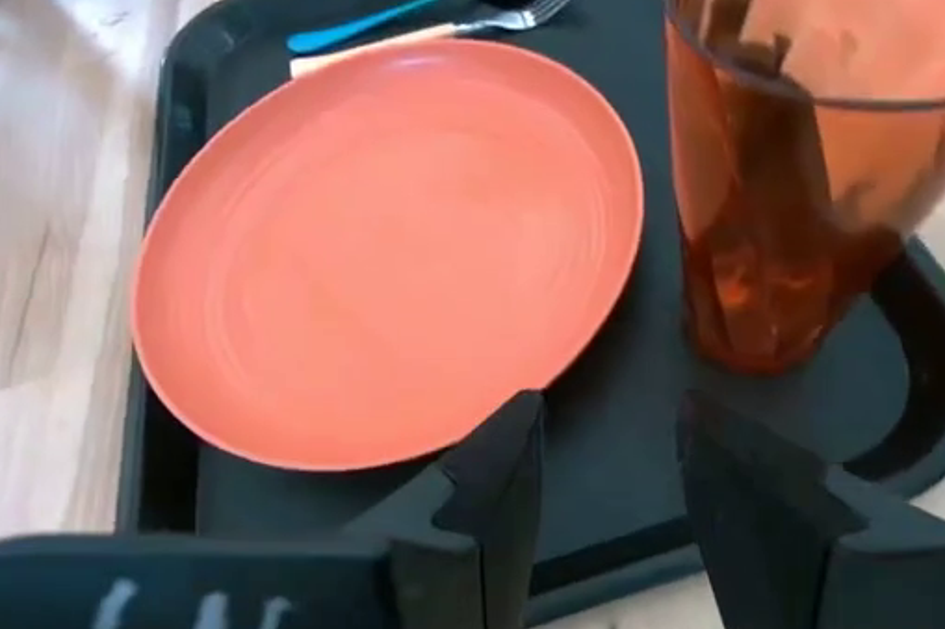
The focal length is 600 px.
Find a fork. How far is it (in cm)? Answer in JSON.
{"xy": [518, 19], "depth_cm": 39.0}
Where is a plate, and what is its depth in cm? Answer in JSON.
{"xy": [390, 243], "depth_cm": 30.6}
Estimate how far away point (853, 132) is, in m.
0.114
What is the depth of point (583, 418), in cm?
25.1
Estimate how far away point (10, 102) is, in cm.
44.1
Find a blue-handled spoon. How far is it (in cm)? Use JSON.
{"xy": [305, 43], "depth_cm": 41.7}
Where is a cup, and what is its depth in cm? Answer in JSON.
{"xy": [853, 77], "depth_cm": 18.1}
